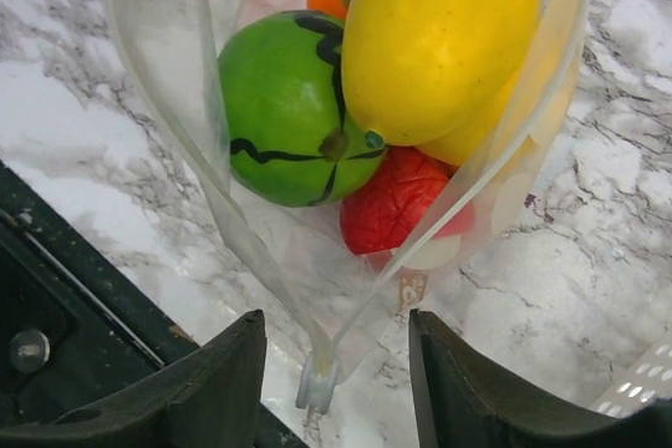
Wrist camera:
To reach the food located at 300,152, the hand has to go left.
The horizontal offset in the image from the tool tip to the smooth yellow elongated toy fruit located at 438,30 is 2.9 cm right.
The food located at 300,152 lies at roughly 18.4 cm from the camera.
